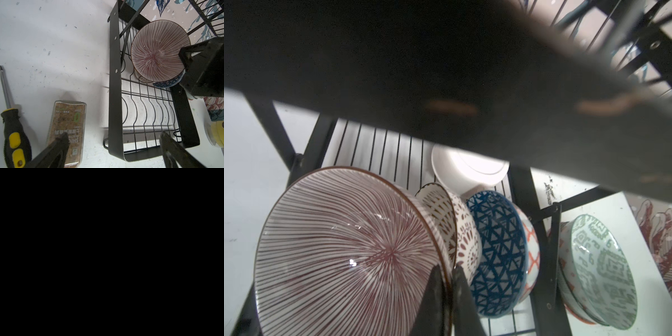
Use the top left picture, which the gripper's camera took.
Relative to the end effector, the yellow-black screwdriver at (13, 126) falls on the left.
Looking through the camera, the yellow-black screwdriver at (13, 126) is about 0.136 m away.
